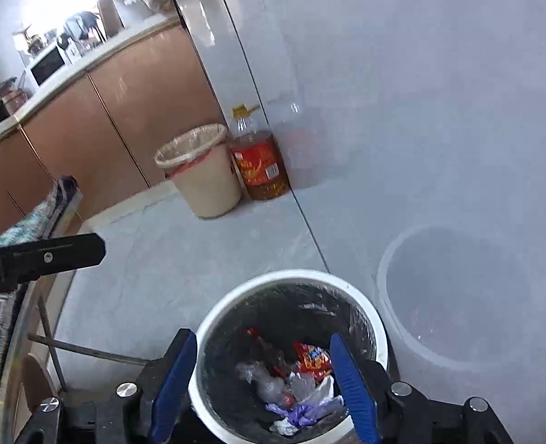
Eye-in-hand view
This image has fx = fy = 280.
Camera distance of the spot at (299, 331) (inches)? Digits only.
Answer:
17.6
Tell me how much more distant the spot at (187, 80) is than the spot at (179, 302). Use inches. Digits only.
Answer:
9.2
does the spot at (237, 85) exceed 52 inches in distance from the camera
Answer:
no
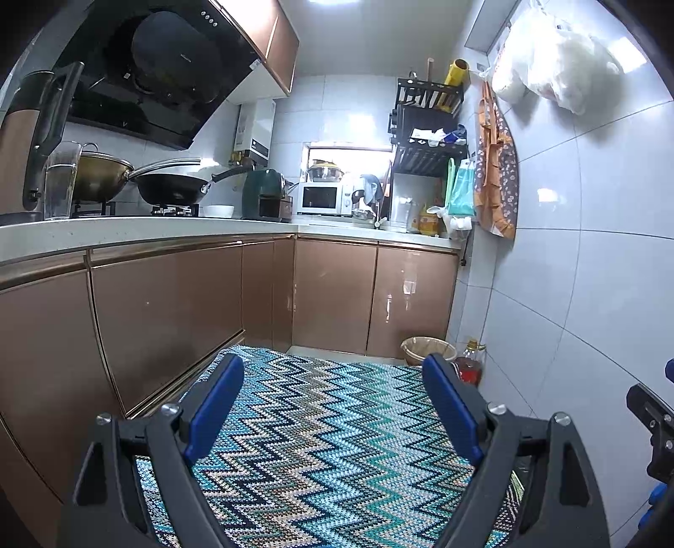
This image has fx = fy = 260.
Camera distance of the spot at (431, 174) (inches)? Digits only.
Answer:
66.5
Tell me how much more distant the spot at (241, 241) is than the spot at (151, 370). Use inches. Digits only.
Answer:
15.1
does the spot at (170, 192) exceed 20 inches in distance from the camera
Answer:
yes
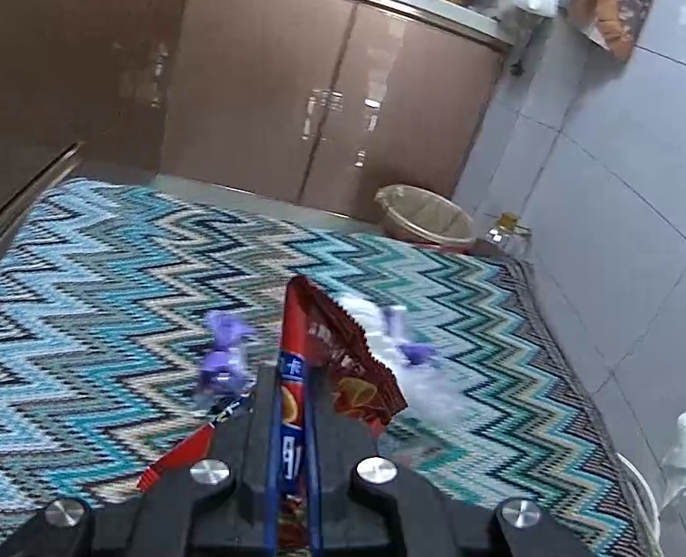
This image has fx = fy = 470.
Camera distance of the spot at (11, 302) (inches)? Digits only.
Answer:
12.2
does the spot at (364, 214) exceed 30 inches in distance from the camera
Answer:
yes
